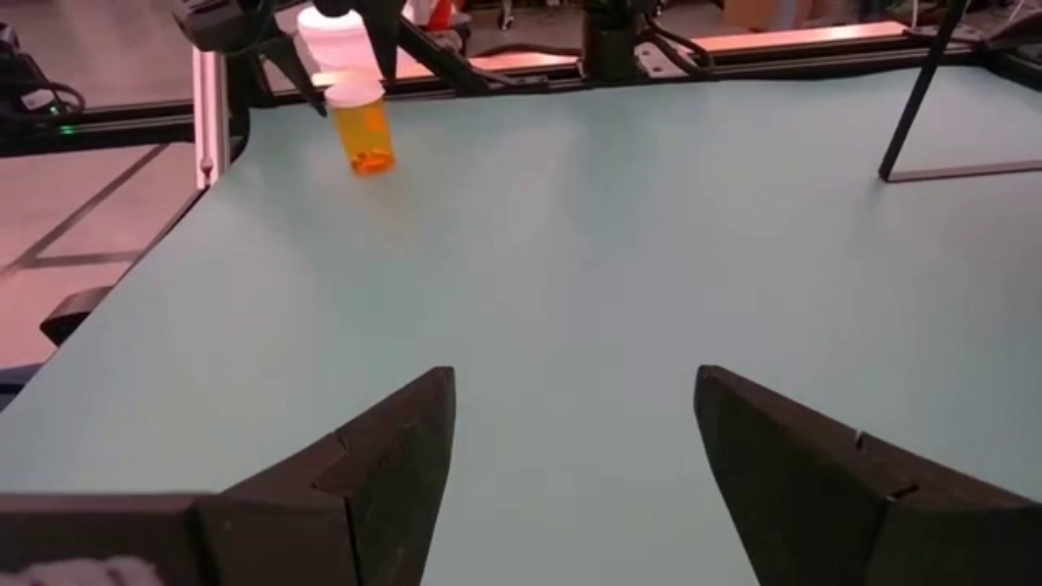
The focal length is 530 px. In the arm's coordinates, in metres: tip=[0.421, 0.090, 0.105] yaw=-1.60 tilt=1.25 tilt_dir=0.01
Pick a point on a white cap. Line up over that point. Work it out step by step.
White cap: at (355, 91)
Where the gripper would land: below the image
Offset right in the image ≈ -0.147 m
Offset up in the image ≈ 0.343 m
Image right, in the arm's axes = (cos(yaw), sin(yaw)) = (cos(-1.60), sin(-1.60)) = (-0.029, -1.000)
Image up, in the arm's axes = (-sin(yaw), cos(yaw)) = (1.000, -0.029)
Move = offset right × image right + offset up × image up = -0.147 × (-0.029, -1.000) + 0.343 × (1.000, -0.029) = (0.347, 0.137) m
Target = tip + move = (0.421, 0.090) + (0.347, 0.137) = (0.768, 0.227) m
Length of the move = √(0.347² + 0.137²) = 0.373 m
Lined up to begin with (within 0.02 m)? 0.373 ≥ 0.02, so no
